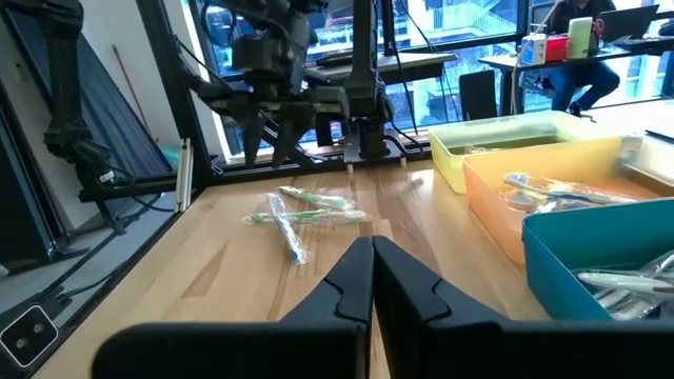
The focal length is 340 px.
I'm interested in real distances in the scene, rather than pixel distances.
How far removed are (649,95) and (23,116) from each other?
17.103 ft

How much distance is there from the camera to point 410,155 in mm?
688

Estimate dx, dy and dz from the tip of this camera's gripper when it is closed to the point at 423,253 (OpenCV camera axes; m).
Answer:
(0.086, 0.059, 0.302)

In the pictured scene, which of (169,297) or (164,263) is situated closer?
(169,297)

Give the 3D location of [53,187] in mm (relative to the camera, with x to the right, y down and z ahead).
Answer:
(-1988, -9, 2311)

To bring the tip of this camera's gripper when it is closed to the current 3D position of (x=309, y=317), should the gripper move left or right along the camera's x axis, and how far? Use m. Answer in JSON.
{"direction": "left", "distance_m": 0.016}

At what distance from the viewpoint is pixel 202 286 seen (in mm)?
408

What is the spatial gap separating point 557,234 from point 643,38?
2732mm

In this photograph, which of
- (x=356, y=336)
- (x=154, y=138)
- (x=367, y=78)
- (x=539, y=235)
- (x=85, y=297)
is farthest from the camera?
(x=154, y=138)

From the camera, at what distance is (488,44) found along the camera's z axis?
10.833 ft

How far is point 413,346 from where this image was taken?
6.4cm

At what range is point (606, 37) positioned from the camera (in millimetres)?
2135

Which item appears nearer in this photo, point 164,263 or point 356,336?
point 356,336

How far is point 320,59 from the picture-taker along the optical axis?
1.279 meters

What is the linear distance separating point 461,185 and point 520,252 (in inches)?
7.28

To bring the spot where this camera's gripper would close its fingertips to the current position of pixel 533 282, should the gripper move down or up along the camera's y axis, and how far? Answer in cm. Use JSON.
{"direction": "down", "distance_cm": 7.1}

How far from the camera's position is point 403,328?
7.0 centimetres

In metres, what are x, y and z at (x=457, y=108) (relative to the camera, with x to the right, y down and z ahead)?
(1.152, -0.812, 3.447)

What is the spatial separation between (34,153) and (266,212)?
2.524m

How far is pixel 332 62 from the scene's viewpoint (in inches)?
48.47

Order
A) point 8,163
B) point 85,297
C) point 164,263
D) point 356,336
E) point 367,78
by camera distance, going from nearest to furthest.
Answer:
point 356,336, point 85,297, point 164,263, point 367,78, point 8,163

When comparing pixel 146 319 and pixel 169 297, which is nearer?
pixel 146 319

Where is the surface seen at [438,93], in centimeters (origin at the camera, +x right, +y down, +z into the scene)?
(95.2, -96.2, 341.4)

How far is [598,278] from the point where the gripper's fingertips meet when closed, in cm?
28.9

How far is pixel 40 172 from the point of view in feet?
7.328

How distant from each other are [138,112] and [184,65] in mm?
3030

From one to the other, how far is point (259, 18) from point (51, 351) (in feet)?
1.335
